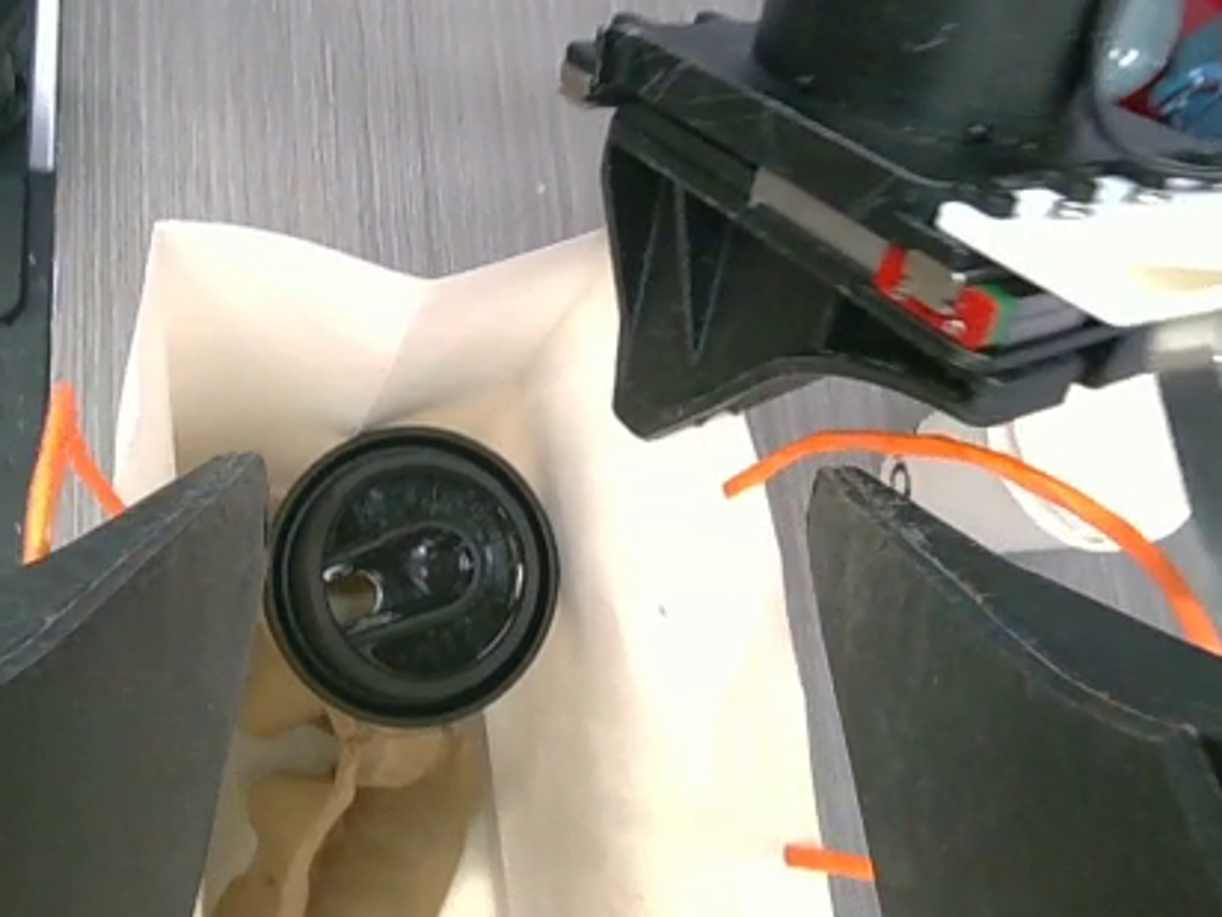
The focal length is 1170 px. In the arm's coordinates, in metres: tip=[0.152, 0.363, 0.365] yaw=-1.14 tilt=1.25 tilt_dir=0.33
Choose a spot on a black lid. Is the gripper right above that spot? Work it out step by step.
Black lid: at (410, 571)
Spot straight below the gripper: (353, 655)
Offset right in the image ≈ 0.014 m
Offset up in the image ≈ 0.023 m
Image right, in the arm's axes = (cos(yaw), sin(yaw)) = (cos(-1.14), sin(-1.14)) = (0.418, -0.909)
Image up, in the arm's axes = (-sin(yaw), cos(yaw)) = (0.909, 0.418)
Move = offset right · image right + offset up · image up = 0.014 · (0.418, -0.909) + 0.023 · (0.909, 0.418) = (0.027, -0.003) m
New position = tip + move = (0.152, 0.363) + (0.027, -0.003) = (0.179, 0.360) m
Distance to move = √(0.027² + (-0.003)²) = 0.027 m
Lined up (within 0.02 m)? 0.027 ≥ 0.02, so no
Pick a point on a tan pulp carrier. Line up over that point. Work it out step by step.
Tan pulp carrier: at (342, 873)
Spot straight below the gripper: (353, 655)
Offset right in the image ≈ 0.014 m
Offset up in the image ≈ -0.065 m
Image right, in the arm's axes = (cos(yaw), sin(yaw)) = (cos(-1.14), sin(-1.14)) = (0.418, -0.909)
Image up, in the arm's axes = (-sin(yaw), cos(yaw)) = (0.909, 0.418)
Move = offset right · image right + offset up · image up = 0.014 · (0.418, -0.909) + (-0.065) · (0.909, 0.418) = (-0.053, -0.040) m
New position = tip + move = (0.152, 0.363) + (-0.053, -0.040) = (0.099, 0.323) m
Distance to move = √((-0.053)² + (-0.040)²) = 0.066 m
Lined up before the move (within 0.02 m)? 0.066 ≥ 0.02, so no
